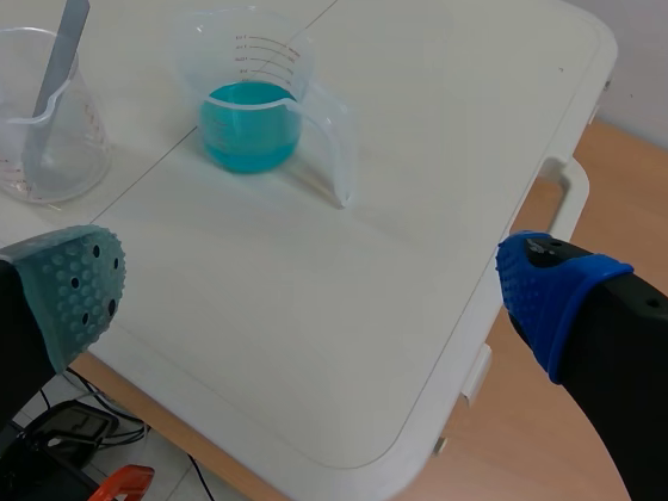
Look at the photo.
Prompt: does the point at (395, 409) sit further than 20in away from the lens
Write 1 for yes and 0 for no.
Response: 0

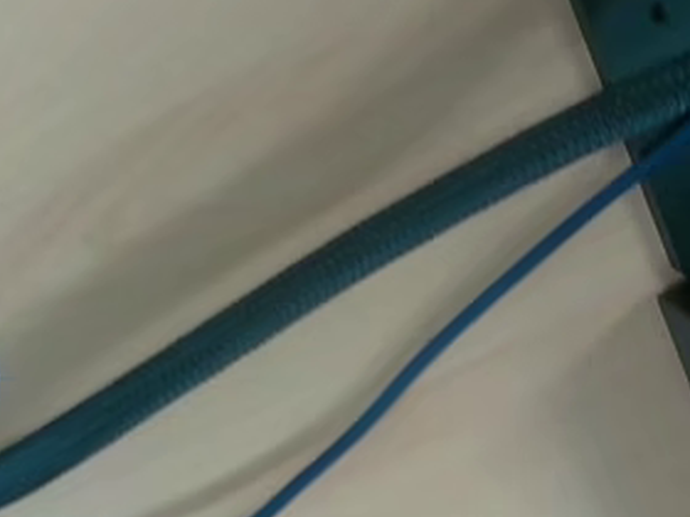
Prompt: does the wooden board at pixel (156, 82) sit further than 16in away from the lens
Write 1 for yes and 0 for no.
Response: 0

